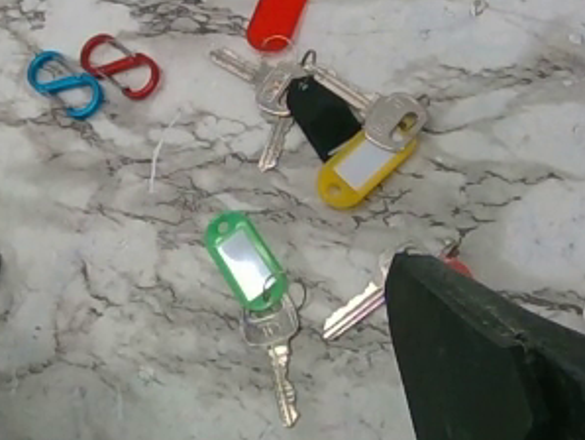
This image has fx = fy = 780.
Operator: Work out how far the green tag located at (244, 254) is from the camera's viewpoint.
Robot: 13.1 in
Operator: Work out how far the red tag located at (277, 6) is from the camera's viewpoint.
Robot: 14.2 in
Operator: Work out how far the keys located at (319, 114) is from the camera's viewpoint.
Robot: 13.3 in
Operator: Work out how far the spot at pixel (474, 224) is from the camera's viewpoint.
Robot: 12.3 in
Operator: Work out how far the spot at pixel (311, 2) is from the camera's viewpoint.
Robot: 14.2 in
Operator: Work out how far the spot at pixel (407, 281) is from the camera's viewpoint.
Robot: 5.7 in
